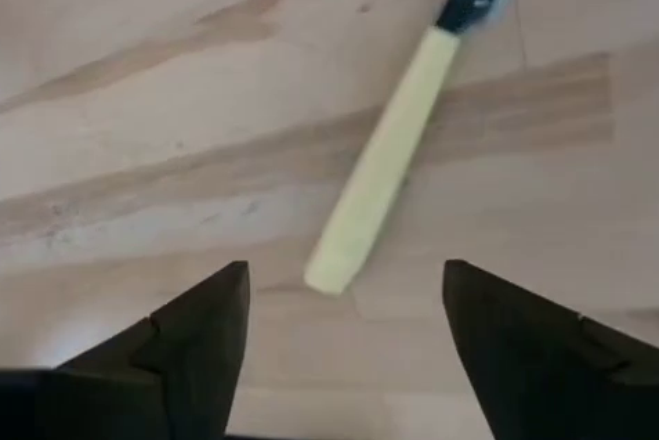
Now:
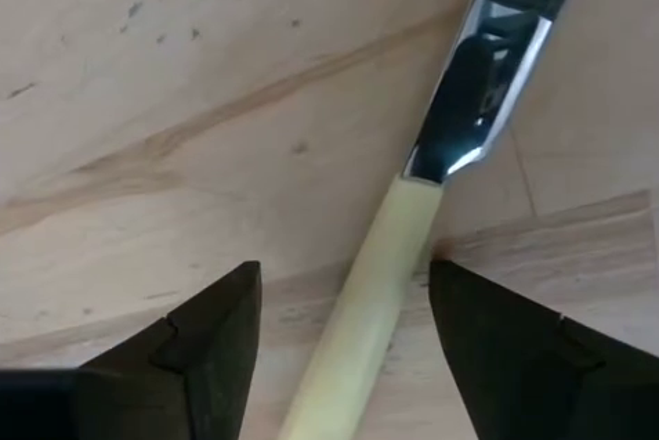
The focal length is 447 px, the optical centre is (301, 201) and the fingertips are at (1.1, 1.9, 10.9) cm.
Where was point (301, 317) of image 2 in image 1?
[342, 153]
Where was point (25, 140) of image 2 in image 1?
out of view
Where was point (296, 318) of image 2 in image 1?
[338, 154]
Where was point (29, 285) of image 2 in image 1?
[141, 120]
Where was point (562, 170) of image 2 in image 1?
[548, 31]
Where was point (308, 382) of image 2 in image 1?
[333, 219]
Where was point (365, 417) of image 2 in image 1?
[371, 256]
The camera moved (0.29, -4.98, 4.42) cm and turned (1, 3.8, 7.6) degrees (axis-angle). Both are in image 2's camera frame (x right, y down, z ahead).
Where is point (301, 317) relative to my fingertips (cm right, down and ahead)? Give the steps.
Same point in image 1: (342, 153)
Lens distortion: small
Corrected for the turn = (342, 153) rotated by (-1, -3.8, -7.6) degrees = (306, 158)
Shift in y = 158 - 317 = -159 px
Pixels from centre = 158 - 201 = -43 px
Depth = (focal length * move down - pixels from centre * move ahead) / shift = (447 * (-4.98) - (-43) * 4.42) / (-159) = (-2226.06 - (-190.06)) / (-159) = -2036 / (-159) = 12.8 cm
Right of the camera = (x - centre x) * depth / focal length = (301 - 301) * 12.8 / 447 = 0.0 cm
Down from the camera = (y - centre y) * depth / focal length = (317 - 201) * 12.8 / 447 = 3.3 cm
Offset = (right, down, depth) - fingertips = (0.0, 3.3, 12.8) - (1.1, 1.9, 10.9) = (-1.1, 1.4, 1.9) cm
Would the fingertips close on that exact spot? no
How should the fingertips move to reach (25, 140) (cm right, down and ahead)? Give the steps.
Same point in image 1: out of view, so can't triangulate
Estimated depth ~ 11.7 cm
Right of the camera = (x - centre x) * depth / focal length = (25 - 301) * 11.7 / 447 = -7.2 cm
Down from the camera = (y - centre y) * depth / focal length = (140 - 201) * 11.7 / 447 = -1.6 cm
Offset = (right, down, depth) - fingertips = (-7.2, -1.6, 11.7) - (1.1, 1.9, 10.9) = (-8.3, -3.5, 0.8) cm
Would the fingertips close on that exact spot? no
